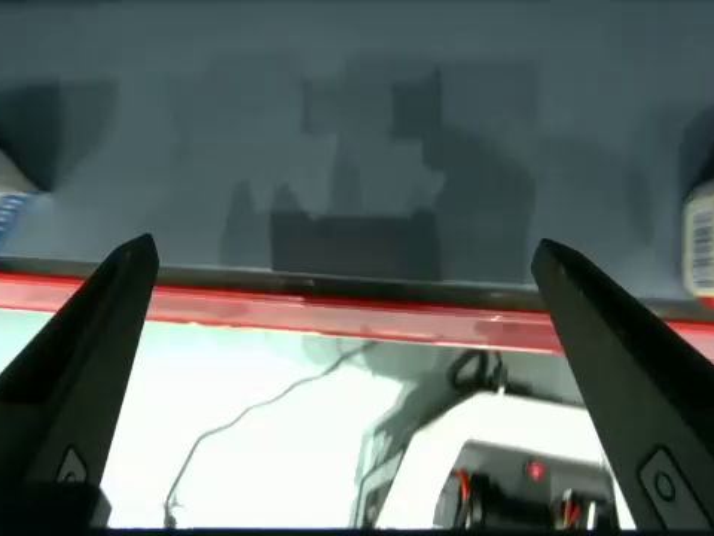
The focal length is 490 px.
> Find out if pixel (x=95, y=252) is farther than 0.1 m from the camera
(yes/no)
yes
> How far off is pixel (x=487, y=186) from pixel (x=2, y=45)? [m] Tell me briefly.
That's roughly 0.254 m.
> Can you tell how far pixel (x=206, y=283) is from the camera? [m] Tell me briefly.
About 0.227 m from the camera.
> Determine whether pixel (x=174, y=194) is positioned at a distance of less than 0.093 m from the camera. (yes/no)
no
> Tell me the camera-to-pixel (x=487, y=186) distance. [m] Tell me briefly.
0.223 m or so.
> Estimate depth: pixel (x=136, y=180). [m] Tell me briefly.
Pixel (x=136, y=180) sits about 0.228 m away.
